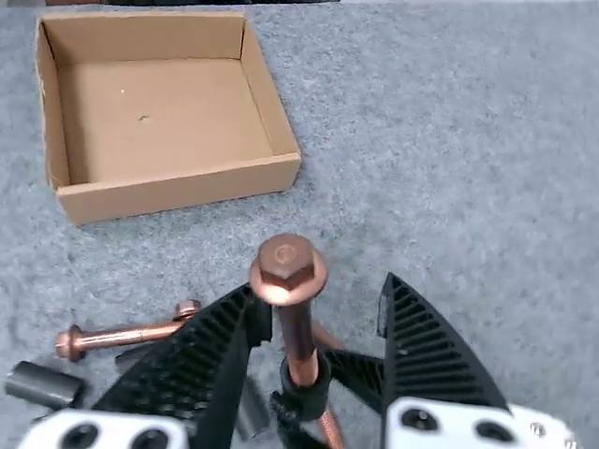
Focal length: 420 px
Can you tell if pixel (524, 169) is closer to the camera than pixel (24, 289)? (Y/N)
N
Of pixel (587, 53) and pixel (217, 398), which sits deeper in the scene?
pixel (587, 53)
Need depth of pixel (300, 313) from the camera. (in mm)
113
Tell me if pixel (168, 243) is farther away than pixel (201, 383). (Y/N)
Y
Pixel (217, 398) is how far from pixel (168, 243) (mm)?
224
What's the length of the vector from pixel (300, 313) to pixel (524, 169) (mm)?
350
How distant is pixel (201, 383) from pixel (24, 289) (mm)?
236
